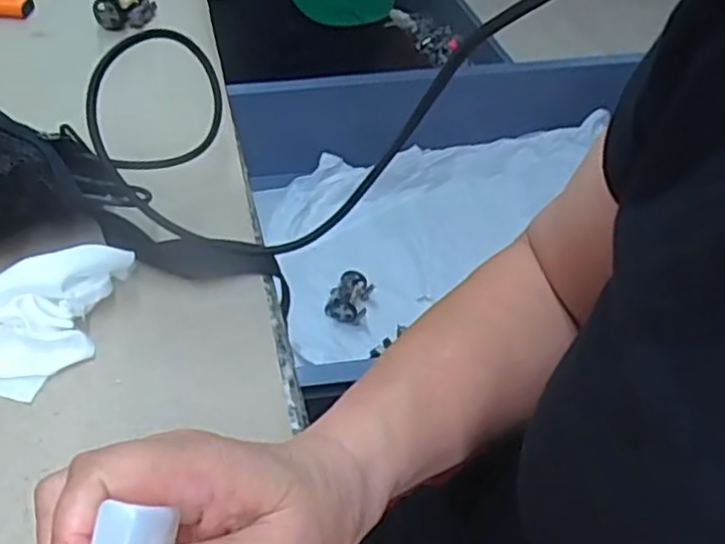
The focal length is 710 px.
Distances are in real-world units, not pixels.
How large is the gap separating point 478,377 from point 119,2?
45.4 cm

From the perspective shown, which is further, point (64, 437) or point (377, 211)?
point (377, 211)

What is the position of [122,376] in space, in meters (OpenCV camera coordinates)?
(-0.122, 0.053, 0.345)

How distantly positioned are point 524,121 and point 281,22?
1.038 ft

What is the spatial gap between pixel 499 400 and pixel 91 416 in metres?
0.194

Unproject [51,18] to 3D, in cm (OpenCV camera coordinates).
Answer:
(-27.7, -22.5, 60.9)

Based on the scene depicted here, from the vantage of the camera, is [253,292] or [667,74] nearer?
[667,74]

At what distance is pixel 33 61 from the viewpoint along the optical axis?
0.603m

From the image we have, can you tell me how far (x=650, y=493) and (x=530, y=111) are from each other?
735 mm

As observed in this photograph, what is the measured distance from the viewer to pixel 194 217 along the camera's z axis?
0.442m

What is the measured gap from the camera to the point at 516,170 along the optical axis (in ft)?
2.894

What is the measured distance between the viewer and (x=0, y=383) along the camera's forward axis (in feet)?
1.094

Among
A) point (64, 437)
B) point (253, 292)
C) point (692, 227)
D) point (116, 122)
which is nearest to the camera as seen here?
point (692, 227)

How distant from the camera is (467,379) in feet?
1.073

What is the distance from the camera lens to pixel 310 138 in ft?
2.802

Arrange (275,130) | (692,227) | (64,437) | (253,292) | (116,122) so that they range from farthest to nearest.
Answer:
1. (275,130)
2. (116,122)
3. (253,292)
4. (64,437)
5. (692,227)

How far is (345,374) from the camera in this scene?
1.790 ft

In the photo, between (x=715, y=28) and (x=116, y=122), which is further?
(x=116, y=122)

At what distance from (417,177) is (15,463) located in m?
0.641

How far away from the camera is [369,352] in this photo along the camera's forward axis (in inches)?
27.20

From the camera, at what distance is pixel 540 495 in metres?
0.258

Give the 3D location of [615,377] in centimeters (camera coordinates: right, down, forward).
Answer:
(7.5, 3.2, 22.4)

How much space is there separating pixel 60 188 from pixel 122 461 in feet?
0.732
